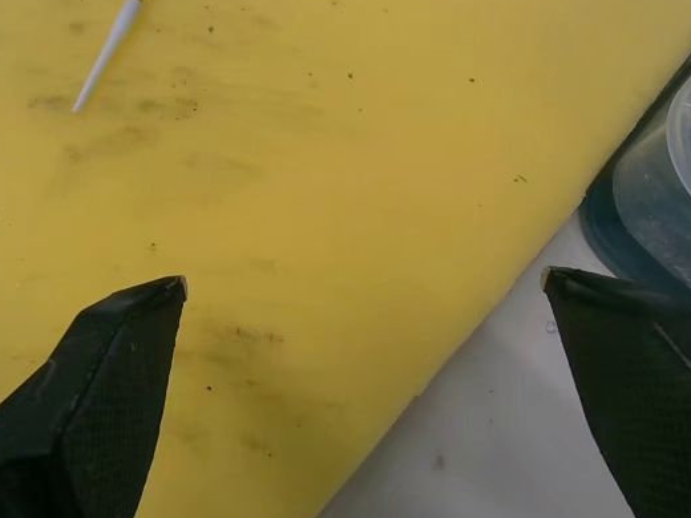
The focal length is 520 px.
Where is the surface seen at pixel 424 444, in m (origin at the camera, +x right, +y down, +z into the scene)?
(0.023, 0.055, 0.157)

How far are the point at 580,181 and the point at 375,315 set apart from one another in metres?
0.09

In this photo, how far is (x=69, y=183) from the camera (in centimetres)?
15.2

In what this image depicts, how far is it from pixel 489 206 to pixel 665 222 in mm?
52

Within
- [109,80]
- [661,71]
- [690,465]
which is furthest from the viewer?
[661,71]

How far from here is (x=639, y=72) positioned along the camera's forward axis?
0.20 metres

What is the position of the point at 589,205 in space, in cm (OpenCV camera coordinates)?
(8.5, -1.9, 18.1)

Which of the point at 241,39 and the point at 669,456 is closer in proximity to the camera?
the point at 669,456

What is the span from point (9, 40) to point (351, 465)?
6.88 inches

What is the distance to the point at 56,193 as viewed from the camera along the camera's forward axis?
15.1cm

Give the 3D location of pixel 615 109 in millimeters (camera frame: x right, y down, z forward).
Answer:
(102, -56, 193)

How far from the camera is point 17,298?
5.55 inches

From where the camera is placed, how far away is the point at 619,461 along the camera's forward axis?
8.2cm

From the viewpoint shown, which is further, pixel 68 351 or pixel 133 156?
pixel 133 156

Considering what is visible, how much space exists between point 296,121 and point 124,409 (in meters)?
0.12

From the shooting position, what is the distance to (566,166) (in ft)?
0.60

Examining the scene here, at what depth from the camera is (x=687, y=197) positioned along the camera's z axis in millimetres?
145

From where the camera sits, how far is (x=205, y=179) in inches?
6.27

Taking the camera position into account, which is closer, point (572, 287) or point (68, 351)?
point (68, 351)

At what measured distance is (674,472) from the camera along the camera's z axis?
7.0 centimetres

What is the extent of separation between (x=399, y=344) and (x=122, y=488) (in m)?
0.10

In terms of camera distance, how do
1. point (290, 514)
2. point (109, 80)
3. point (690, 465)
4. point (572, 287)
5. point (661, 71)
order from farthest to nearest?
1. point (661, 71)
2. point (109, 80)
3. point (290, 514)
4. point (572, 287)
5. point (690, 465)
